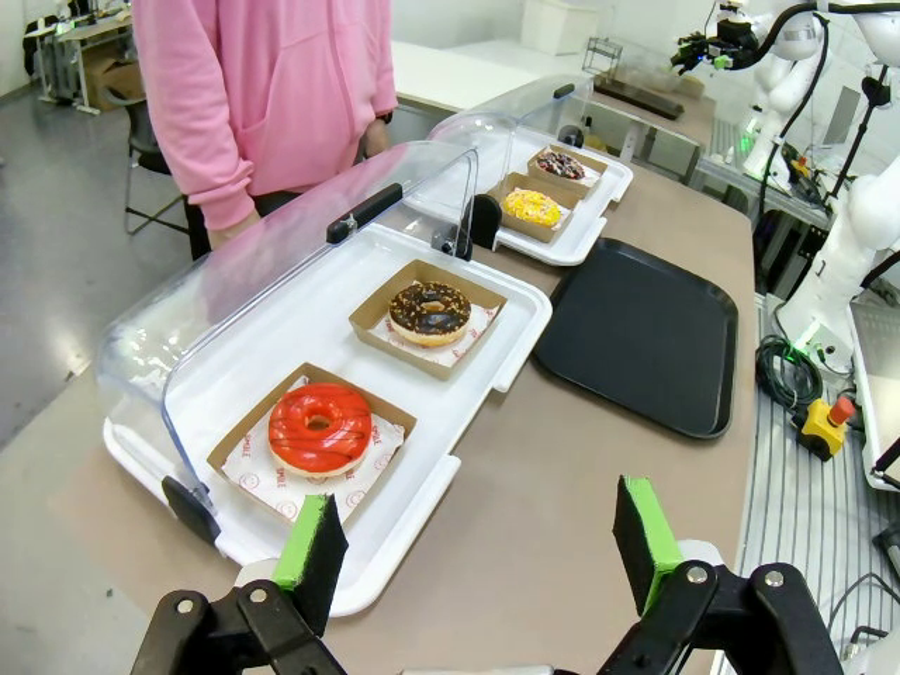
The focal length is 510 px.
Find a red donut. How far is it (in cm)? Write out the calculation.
Location: (319, 425)
Edge pixels: (269, 429), (370, 429)
Span in pixels = 370 - 269 = 101 px
True span ≈ 8.9 cm
Distance = focal length * true span / span in pixels = 510 * 8.9 / 101 = 44.9 cm
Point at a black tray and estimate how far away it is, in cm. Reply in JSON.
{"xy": [641, 331], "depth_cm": 63.5}
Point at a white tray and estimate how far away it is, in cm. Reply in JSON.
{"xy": [301, 319], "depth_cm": 56.3}
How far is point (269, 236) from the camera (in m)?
0.35
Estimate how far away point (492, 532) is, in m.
0.42
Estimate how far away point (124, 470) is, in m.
0.40
